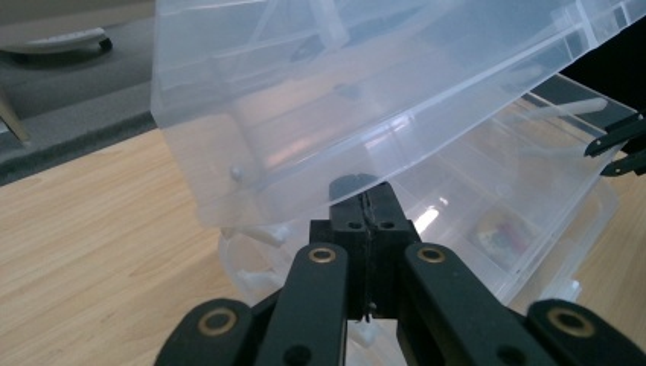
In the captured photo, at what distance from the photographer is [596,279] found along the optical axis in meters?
0.356

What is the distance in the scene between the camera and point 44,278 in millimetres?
296

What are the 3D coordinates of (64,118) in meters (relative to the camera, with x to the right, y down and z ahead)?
(-1.003, -0.252, 1.271)

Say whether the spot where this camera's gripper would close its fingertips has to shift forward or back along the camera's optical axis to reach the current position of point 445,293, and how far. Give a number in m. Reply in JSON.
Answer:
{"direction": "back", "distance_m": 0.053}

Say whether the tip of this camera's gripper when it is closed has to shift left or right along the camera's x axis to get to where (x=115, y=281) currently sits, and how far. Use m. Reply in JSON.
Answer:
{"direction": "left", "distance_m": 0.200}

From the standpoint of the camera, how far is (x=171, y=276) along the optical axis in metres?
0.309

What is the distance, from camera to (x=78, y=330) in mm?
272

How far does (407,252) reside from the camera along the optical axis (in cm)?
7.4

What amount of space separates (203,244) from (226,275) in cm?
4.3

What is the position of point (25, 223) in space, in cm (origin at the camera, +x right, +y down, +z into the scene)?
(-30.0, 4.0, 33.0)

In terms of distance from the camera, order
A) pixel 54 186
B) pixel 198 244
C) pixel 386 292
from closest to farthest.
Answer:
pixel 386 292
pixel 198 244
pixel 54 186

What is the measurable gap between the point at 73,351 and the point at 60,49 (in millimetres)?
1687

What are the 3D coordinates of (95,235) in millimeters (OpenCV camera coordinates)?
(-228, 52, 328)

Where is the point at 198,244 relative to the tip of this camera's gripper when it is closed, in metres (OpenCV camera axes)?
(-0.136, 0.055, 0.220)

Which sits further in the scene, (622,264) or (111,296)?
(622,264)

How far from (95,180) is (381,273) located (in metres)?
0.400

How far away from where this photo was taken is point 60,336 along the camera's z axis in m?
0.267

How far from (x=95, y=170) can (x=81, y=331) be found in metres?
0.190

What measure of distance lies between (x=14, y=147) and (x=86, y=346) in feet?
4.186

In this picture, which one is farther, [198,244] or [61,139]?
[61,139]

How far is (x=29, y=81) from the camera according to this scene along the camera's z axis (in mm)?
1388

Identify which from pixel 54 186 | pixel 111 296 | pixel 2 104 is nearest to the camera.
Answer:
pixel 111 296

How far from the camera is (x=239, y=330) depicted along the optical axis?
5.4 cm

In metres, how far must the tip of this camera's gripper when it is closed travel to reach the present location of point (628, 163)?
0.226

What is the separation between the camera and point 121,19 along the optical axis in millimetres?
1158

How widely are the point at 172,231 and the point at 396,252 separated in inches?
12.34
